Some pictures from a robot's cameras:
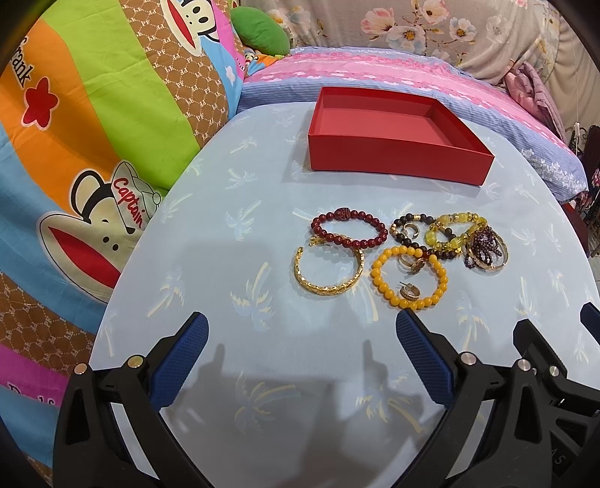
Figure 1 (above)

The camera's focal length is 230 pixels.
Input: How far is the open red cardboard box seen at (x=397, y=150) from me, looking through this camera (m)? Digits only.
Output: 0.231
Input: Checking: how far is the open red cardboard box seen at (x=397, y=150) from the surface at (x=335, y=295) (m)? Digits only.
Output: 0.177
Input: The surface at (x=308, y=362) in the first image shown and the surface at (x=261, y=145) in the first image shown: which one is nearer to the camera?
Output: surface at (x=308, y=362) in the first image shown
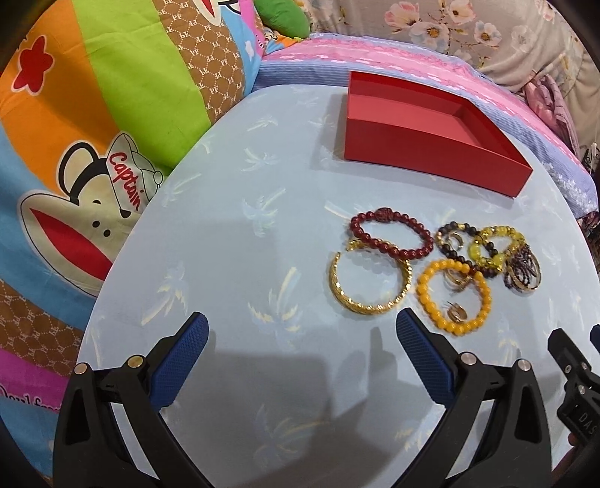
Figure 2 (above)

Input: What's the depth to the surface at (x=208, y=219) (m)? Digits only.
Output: 0.191
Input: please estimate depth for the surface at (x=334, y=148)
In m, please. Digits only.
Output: 0.247
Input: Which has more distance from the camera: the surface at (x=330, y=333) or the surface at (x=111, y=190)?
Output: surface at (x=111, y=190)
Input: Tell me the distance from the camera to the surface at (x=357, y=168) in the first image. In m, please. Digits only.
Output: 0.262
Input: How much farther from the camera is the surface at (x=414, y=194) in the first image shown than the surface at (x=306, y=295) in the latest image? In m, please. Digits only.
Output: 0.087
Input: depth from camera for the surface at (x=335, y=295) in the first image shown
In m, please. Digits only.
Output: 0.177
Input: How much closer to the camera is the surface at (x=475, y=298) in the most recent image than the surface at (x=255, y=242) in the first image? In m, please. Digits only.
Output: 0.077
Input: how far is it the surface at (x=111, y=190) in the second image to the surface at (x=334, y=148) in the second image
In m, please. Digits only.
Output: 0.273
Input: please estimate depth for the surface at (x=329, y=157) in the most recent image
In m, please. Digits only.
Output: 0.236
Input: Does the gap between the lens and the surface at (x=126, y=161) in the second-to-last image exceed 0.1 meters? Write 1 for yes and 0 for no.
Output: 1
